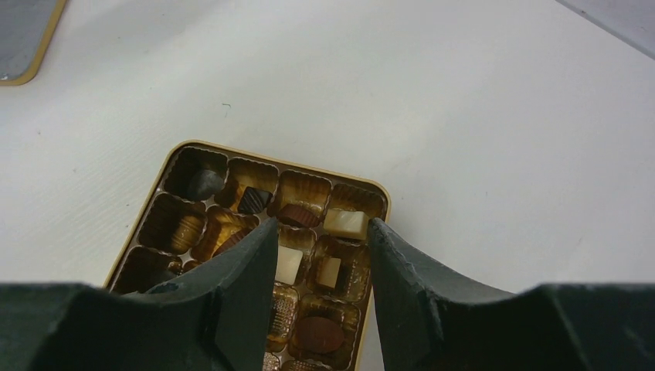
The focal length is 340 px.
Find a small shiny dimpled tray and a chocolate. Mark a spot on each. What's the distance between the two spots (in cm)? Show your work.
Small shiny dimpled tray: pixel (224, 188), depth ≈ 26.6 cm
Chocolate: pixel (319, 332), depth ≈ 24.4 cm
Difference across the image ≈ 13.0 cm
Depth difference = 26.6 - 24.4 = 2.2 cm
Distance = √(difference across the image² + depth difference²) = √(13.0² + 2.2²) = 13.2 cm
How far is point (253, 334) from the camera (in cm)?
9.5
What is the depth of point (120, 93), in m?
0.356
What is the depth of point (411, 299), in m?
0.072
